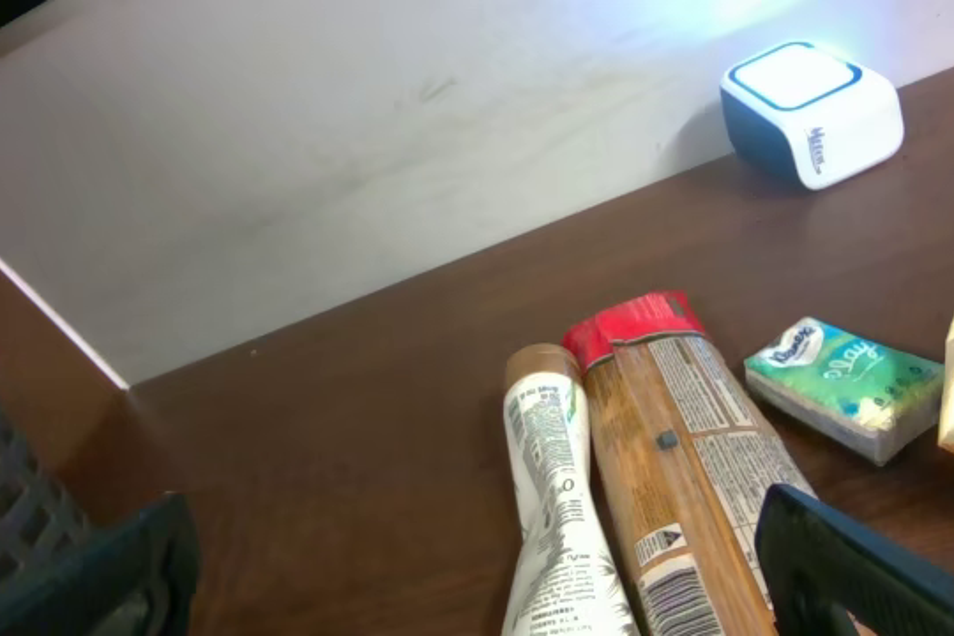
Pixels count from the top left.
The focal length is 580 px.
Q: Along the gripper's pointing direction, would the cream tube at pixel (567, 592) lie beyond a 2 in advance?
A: yes
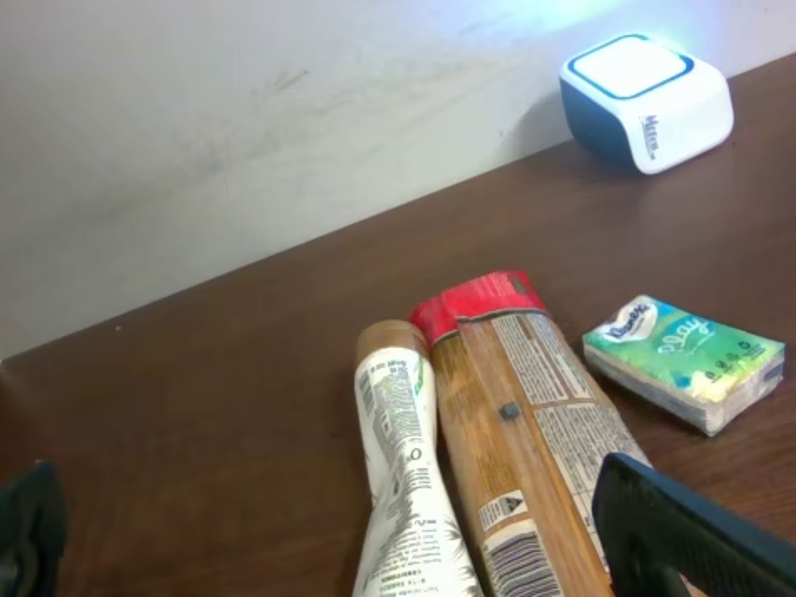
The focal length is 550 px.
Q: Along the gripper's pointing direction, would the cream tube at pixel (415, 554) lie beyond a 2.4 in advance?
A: yes
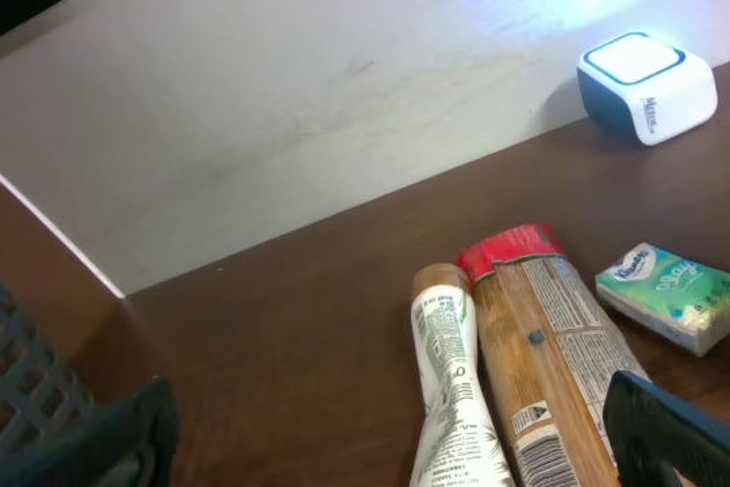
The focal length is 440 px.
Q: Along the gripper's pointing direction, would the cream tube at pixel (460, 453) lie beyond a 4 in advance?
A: no
